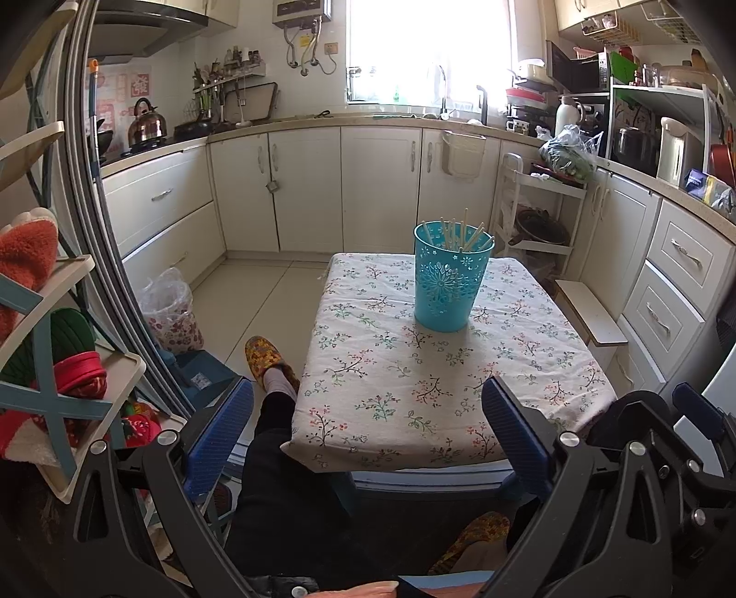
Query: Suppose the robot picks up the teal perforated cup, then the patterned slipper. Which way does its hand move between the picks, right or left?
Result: left
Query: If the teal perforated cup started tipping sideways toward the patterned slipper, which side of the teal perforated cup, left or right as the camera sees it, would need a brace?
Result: left
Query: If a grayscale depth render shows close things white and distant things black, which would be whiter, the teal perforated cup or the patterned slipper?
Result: the teal perforated cup
